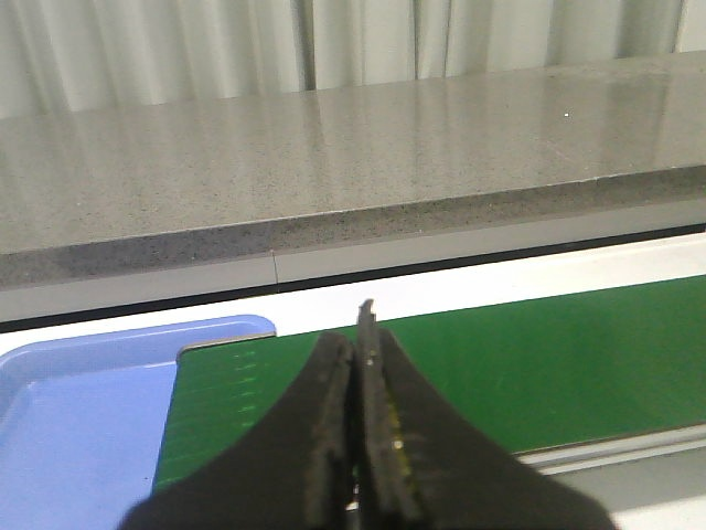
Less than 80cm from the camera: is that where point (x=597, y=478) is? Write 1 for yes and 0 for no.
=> 1
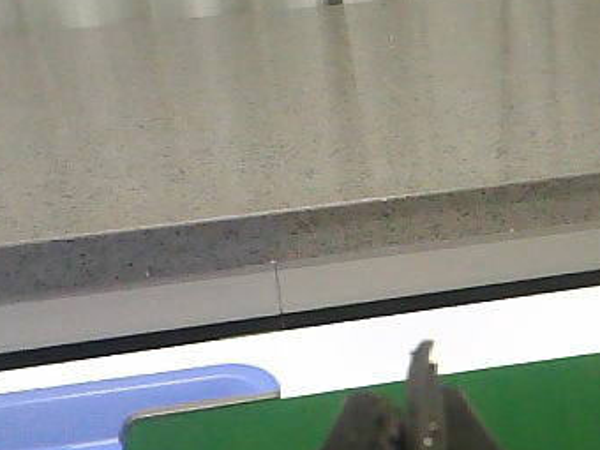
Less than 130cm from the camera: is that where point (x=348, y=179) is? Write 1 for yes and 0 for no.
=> 1
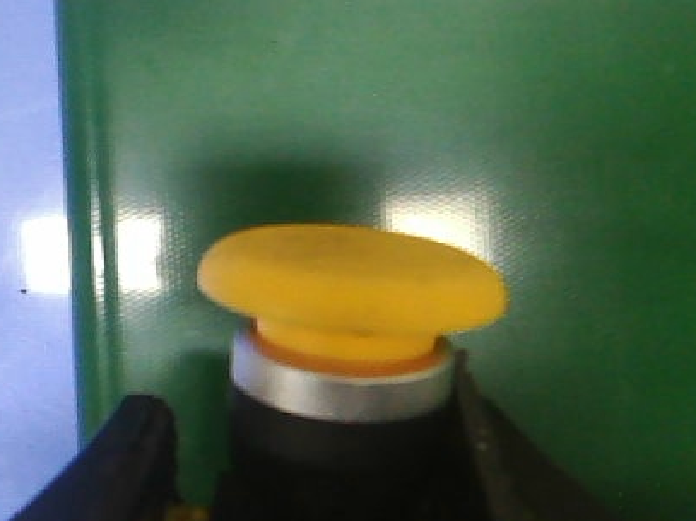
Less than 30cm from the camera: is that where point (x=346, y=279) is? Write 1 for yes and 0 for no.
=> 1
